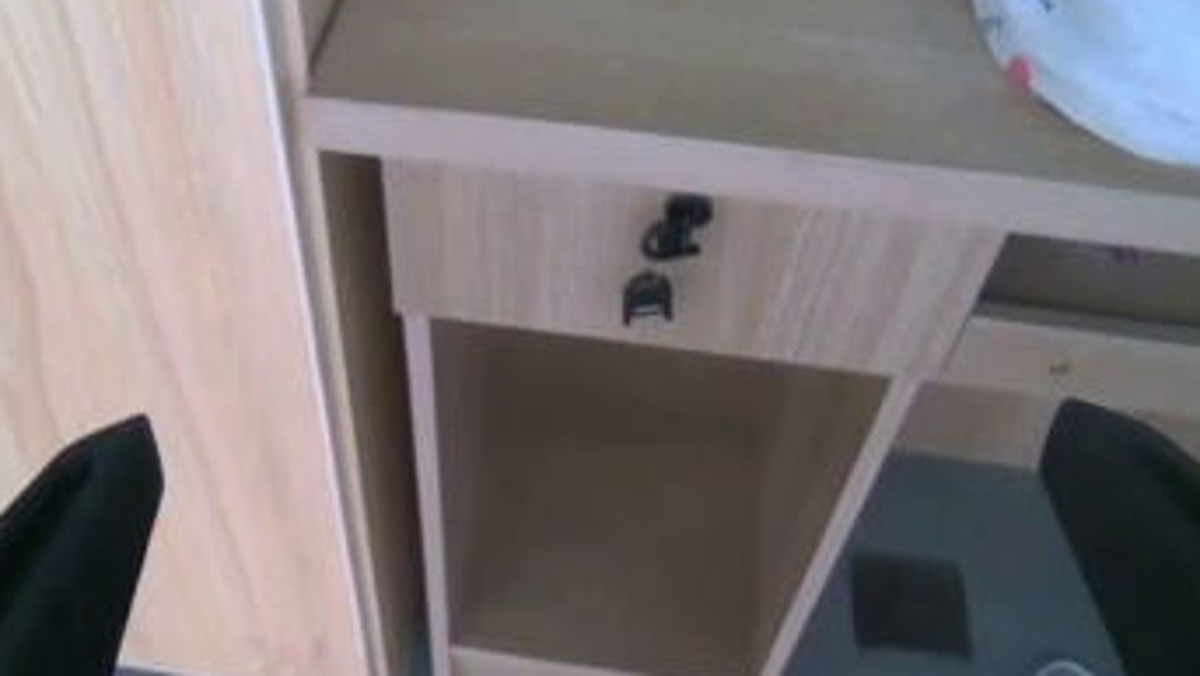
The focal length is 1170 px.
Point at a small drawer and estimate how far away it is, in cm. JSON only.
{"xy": [813, 285], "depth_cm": 58.3}
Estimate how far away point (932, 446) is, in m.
1.299
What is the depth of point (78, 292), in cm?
65.6
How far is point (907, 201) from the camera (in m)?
0.513
